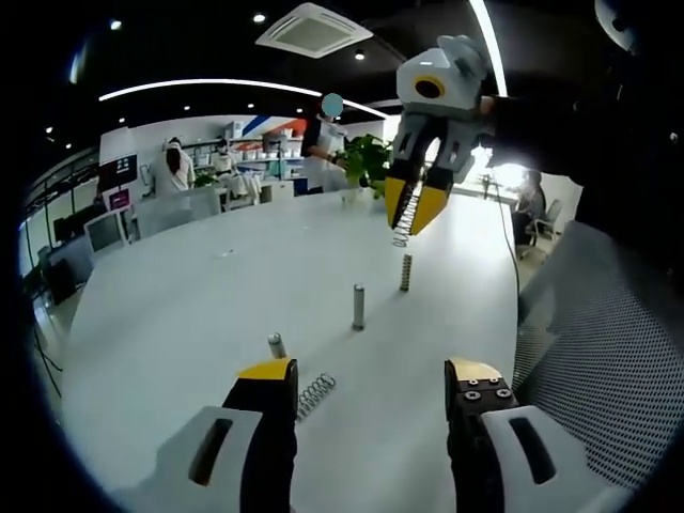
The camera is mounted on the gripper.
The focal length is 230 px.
Relative to the camera, point x=424, y=300 sits at a depth of thirty-two centimetres.
Out of the loose spring at x=315, y=393 and the table at x=192, y=289, the one further from the camera is the table.
Of point x=344, y=295 and the bare pin at x=277, y=344, nearest the camera position is the bare pin at x=277, y=344.
Point x=275, y=91 has a depth from the camera of three hundred forty-one centimetres.
